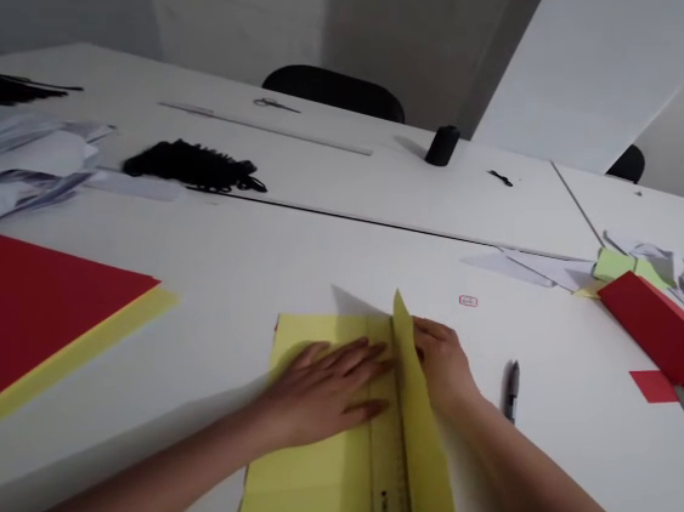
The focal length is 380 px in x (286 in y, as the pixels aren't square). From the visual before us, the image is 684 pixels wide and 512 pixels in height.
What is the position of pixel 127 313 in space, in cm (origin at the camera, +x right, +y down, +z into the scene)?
(-19.6, 7.6, 44.2)

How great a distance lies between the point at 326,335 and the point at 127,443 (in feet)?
0.62

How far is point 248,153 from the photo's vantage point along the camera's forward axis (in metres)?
0.73

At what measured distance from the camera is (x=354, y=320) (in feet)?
1.53

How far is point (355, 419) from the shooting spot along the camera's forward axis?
348 mm

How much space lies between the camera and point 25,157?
19.25 inches

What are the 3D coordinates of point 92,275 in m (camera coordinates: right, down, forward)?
(-0.247, 0.028, 0.491)

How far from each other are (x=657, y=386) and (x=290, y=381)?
465mm

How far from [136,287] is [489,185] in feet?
2.27

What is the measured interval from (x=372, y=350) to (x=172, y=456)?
0.19m

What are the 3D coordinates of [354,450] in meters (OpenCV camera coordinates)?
(0.012, 0.231, 0.347)

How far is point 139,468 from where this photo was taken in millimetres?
302

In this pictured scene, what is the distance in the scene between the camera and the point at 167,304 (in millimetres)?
459

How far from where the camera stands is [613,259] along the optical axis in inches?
25.27

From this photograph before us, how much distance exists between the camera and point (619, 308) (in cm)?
51.2

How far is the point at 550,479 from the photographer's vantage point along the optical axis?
262 mm
